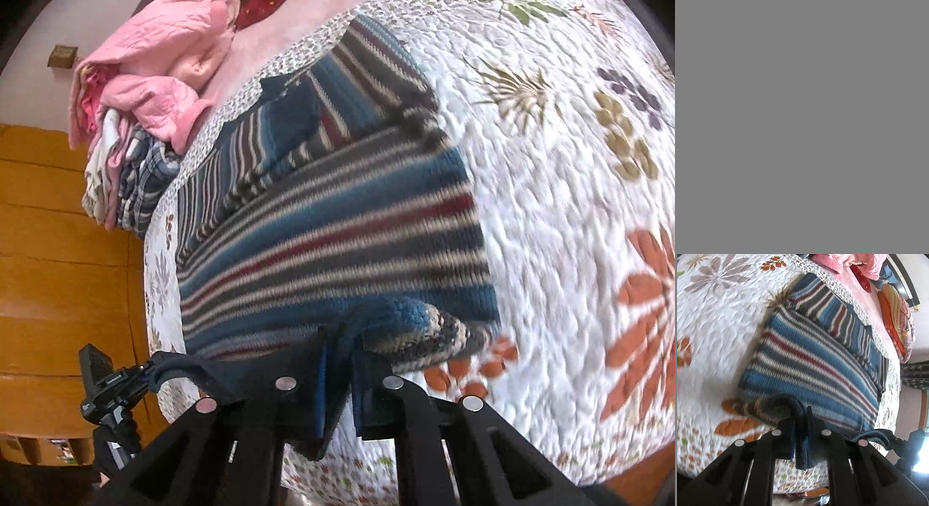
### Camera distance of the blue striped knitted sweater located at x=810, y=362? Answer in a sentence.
It's about 234 mm away.

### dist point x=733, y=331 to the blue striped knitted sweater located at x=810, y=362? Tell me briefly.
Roughly 154 mm.

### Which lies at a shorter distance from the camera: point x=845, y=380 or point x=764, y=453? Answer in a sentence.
Point x=764, y=453 is nearer.

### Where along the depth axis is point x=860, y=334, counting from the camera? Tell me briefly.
Roughly 345 mm.

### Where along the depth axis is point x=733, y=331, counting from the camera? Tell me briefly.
Somewhere near 161 mm.

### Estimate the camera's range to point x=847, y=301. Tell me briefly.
365 mm or so.

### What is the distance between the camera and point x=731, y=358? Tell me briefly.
160 mm from the camera.

